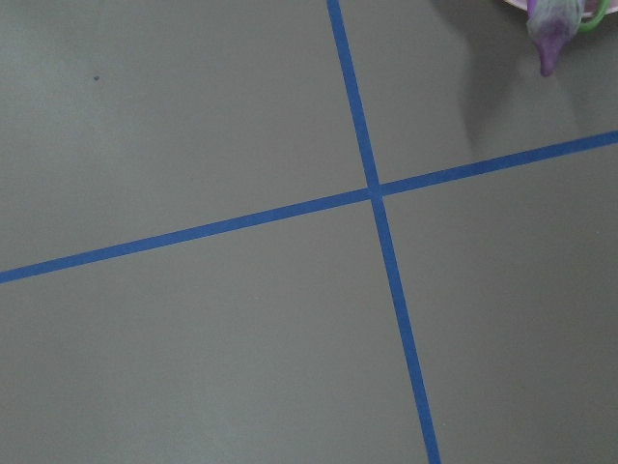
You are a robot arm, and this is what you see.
The spot at pixel (x=506, y=285) has a depth from the camera of 37.1 centimetres.
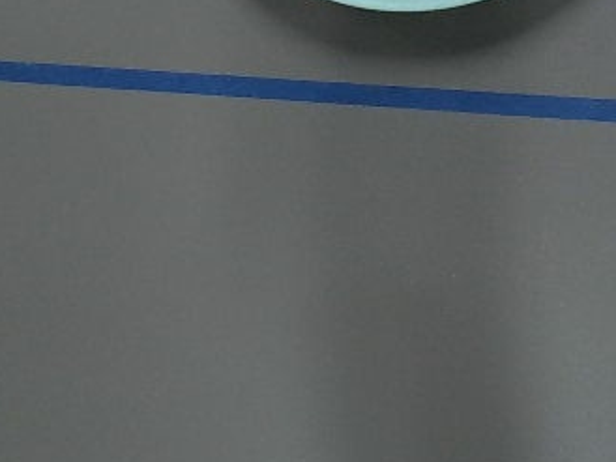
The spot at pixel (x=536, y=382) has a depth from the camera of 38.9 centimetres.
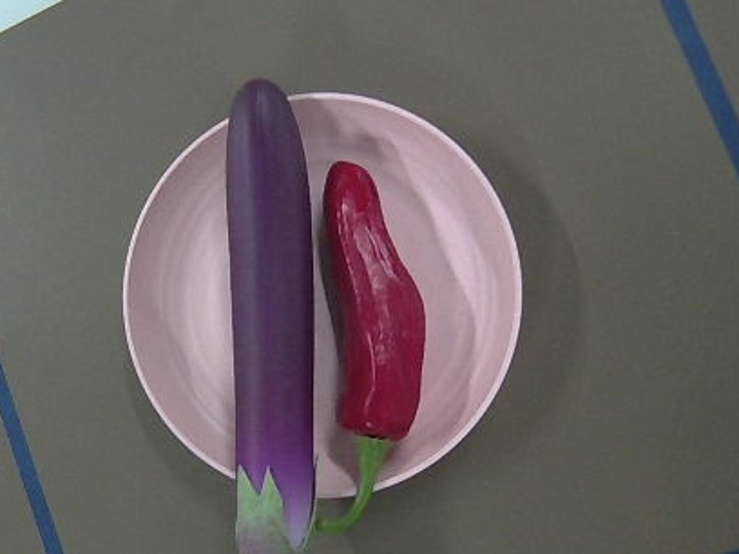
The spot at pixel (x=225, y=187) has a depth from the camera of 43.5 centimetres.
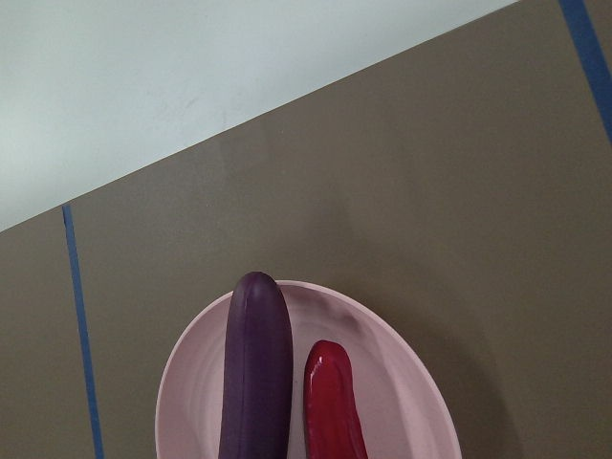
The spot at pixel (x=149, y=124) has a depth from the camera of 48.1 centimetres.
